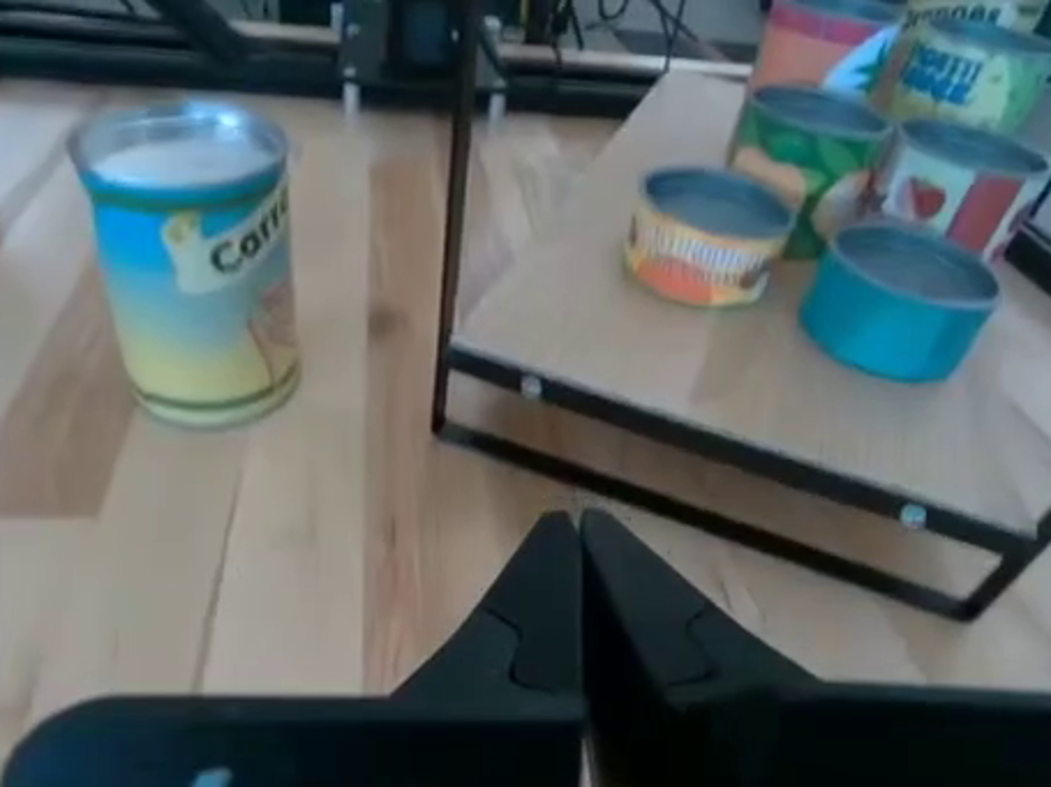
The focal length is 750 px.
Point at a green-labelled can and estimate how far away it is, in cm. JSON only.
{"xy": [809, 135], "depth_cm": 31.6}
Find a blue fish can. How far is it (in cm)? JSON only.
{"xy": [902, 298], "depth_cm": 26.3}
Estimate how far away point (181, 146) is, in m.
0.240
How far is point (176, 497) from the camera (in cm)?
25.7
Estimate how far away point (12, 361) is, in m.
0.302
